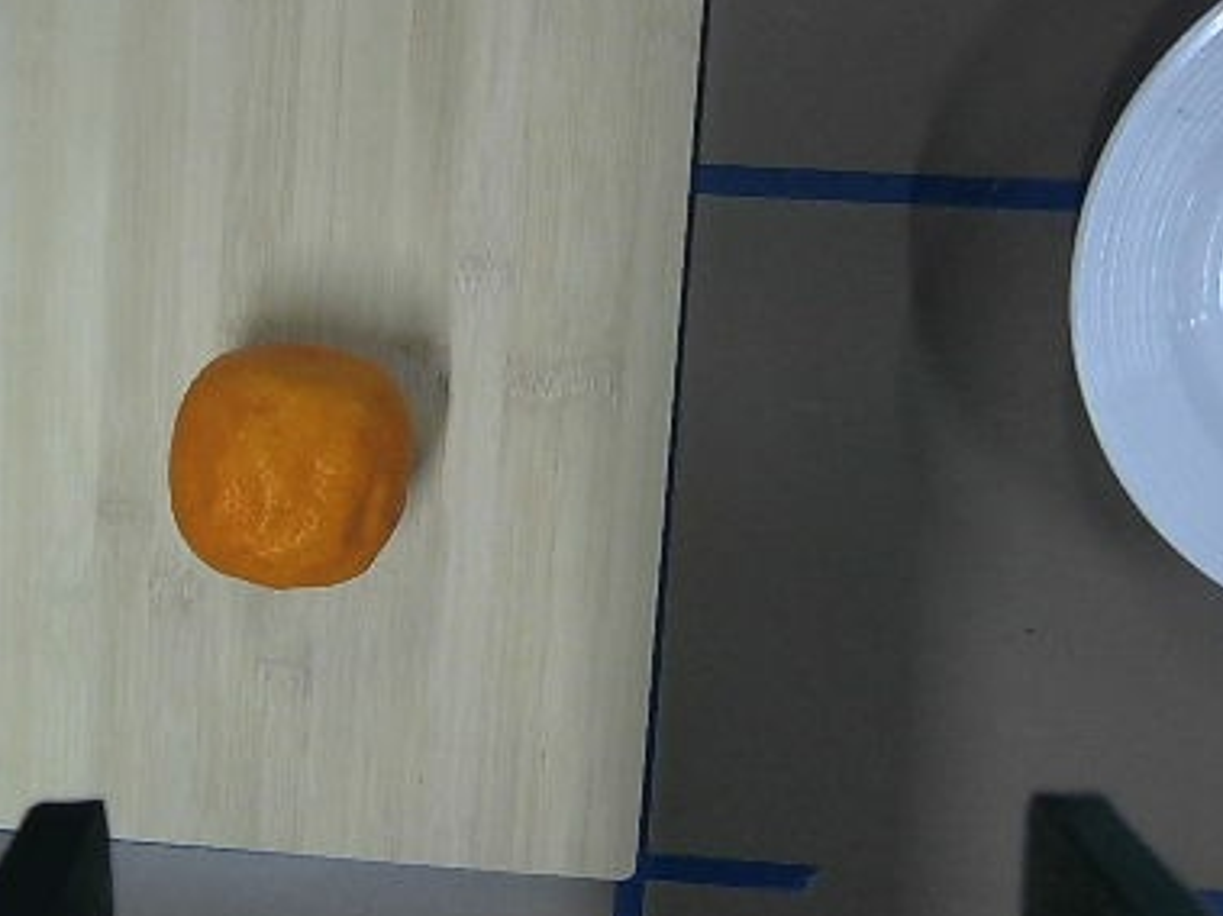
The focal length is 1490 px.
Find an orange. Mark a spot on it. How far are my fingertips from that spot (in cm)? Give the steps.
Where the fingertips would meet: at (553, 834), depth: about 16.0 cm
Orange: at (292, 462), depth: about 43.5 cm
Forward = object depth - fingertip depth = 43.5 - 16.0 = 27.5 cm
Right of the fingertips: about -5.6 cm
Down from the fingertips: about -0.8 cm
Straight-line distance = sqrt(forward^2 + right^2 + down^2) = sqrt(27.5^2 + (-5.6)^2 + (-0.8)^2) = 28.1 cm
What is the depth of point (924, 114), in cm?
47.9
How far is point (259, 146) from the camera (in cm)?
48.5
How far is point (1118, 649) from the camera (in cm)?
49.9
